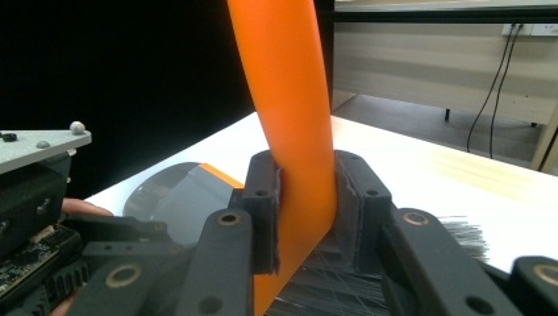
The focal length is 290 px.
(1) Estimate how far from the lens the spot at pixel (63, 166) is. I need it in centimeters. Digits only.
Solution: 15.1
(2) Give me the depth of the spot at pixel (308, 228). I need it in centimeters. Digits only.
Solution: 9.2
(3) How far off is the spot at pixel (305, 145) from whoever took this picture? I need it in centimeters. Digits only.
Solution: 8.8
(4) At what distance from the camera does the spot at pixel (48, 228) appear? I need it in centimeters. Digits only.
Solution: 14.7
